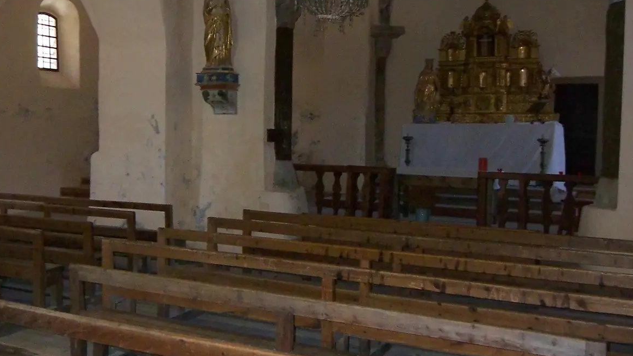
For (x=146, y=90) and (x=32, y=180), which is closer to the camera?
(x=146, y=90)

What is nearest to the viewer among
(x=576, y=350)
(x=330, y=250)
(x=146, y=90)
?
(x=576, y=350)

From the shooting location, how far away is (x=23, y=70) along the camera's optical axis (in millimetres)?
10735

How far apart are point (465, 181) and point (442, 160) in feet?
2.34

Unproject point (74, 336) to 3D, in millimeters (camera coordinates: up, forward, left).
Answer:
(-650, 2689, 992)

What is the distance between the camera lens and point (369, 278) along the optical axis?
353cm

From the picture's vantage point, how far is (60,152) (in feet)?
37.8

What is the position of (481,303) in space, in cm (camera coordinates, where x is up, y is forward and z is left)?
(-102, 573, -134)

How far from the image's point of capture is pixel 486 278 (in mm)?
5636

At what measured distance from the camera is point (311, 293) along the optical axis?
4.04 metres

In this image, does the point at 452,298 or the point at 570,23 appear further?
the point at 570,23

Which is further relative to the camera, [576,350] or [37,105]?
[37,105]

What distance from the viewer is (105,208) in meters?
6.78

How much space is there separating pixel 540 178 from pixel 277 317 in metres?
4.91

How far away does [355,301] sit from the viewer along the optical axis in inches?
148

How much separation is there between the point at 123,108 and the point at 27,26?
4.59m

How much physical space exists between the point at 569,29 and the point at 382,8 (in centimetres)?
309

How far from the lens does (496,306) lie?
5.62 metres

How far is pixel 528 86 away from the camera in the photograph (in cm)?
1140

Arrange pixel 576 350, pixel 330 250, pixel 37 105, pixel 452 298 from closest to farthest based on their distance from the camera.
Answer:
1. pixel 576 350
2. pixel 330 250
3. pixel 452 298
4. pixel 37 105

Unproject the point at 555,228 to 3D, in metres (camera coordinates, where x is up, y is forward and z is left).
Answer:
(-0.62, 8.76, -2.96)

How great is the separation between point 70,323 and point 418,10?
10.4 meters

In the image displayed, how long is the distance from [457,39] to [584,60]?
6.81 feet
